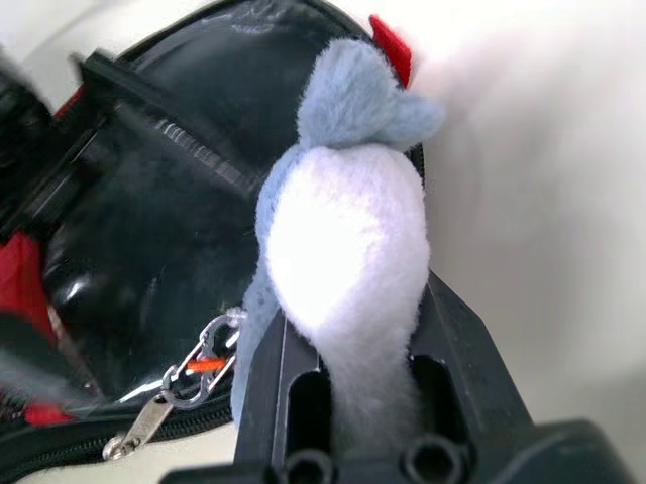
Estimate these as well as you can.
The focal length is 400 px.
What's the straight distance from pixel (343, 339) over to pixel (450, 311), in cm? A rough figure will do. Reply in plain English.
Measured point to point, pixel (343, 339) and pixel (450, 311) are 2 cm apart.
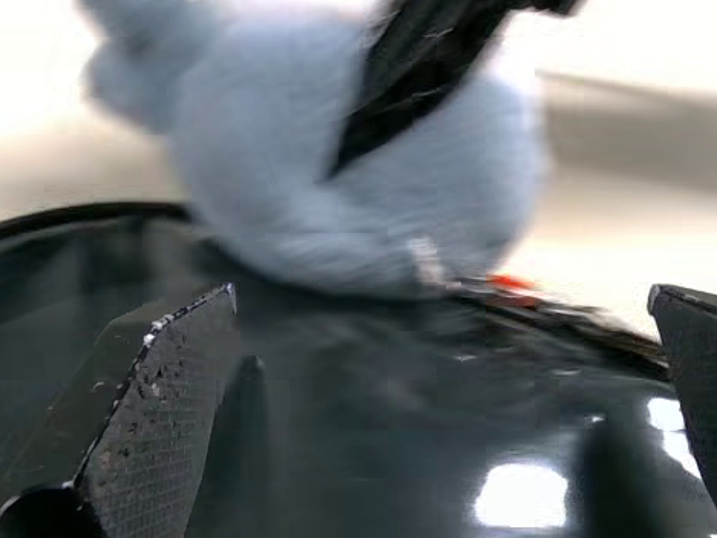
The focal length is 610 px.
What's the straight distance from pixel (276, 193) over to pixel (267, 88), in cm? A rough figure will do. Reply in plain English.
Measured point to point, pixel (276, 193) and pixel (267, 88) are 2 cm apart.
